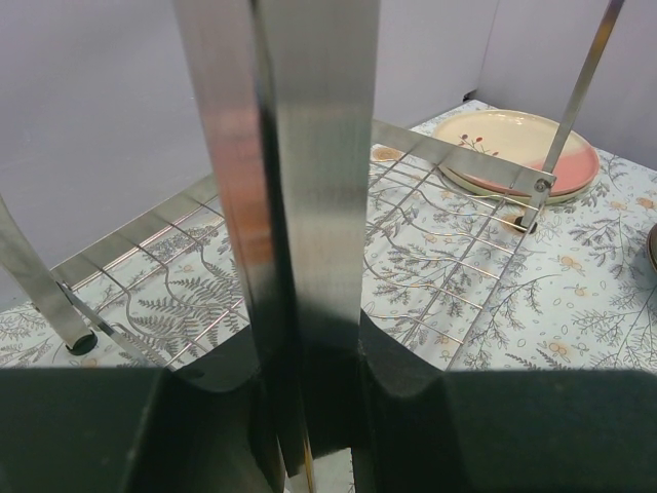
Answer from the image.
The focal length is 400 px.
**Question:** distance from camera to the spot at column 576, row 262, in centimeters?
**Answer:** 41.2 cm, roughly.

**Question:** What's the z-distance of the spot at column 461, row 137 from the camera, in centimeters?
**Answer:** Somewhere near 57.1 cm.

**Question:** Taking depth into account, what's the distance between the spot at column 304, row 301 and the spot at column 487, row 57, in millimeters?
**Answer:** roughly 777 mm

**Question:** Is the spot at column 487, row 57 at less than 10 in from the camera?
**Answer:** no

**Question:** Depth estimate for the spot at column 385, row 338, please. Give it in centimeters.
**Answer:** I'd estimate 9.6 cm.

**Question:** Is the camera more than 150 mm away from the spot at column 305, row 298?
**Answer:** no

